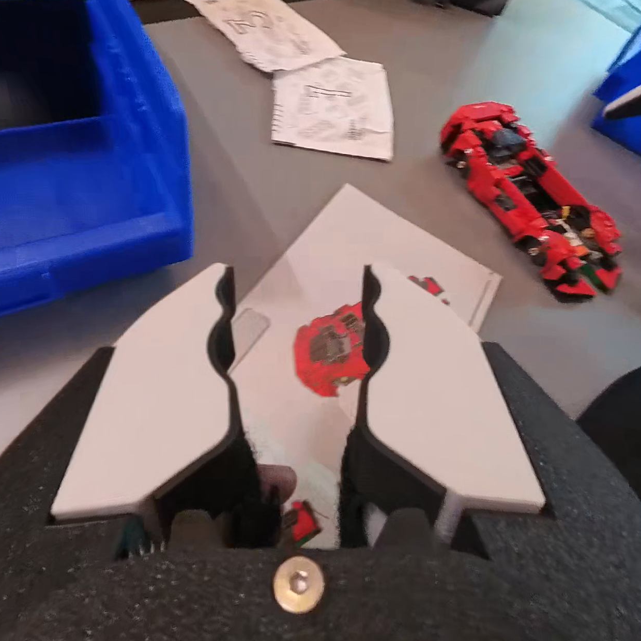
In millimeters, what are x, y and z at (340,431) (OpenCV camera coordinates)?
(9, 55, 215)

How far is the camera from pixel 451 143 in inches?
13.12

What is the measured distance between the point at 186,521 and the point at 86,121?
0.302 metres

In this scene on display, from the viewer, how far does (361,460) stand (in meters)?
0.078

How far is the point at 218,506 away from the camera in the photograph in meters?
0.077

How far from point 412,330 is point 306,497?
0.128 meters

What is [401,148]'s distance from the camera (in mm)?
336

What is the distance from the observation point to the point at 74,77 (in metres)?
0.243

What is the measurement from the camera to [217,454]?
0.070 meters

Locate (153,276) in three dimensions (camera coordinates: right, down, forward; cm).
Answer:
(-9.6, -2.6, 23.2)

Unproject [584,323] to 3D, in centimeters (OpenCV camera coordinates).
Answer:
(17.6, 0.1, 29.0)

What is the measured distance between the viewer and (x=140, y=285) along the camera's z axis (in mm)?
227

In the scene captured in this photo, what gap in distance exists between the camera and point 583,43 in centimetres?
51.0

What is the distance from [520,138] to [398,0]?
27.5 cm

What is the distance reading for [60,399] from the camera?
3.12 inches
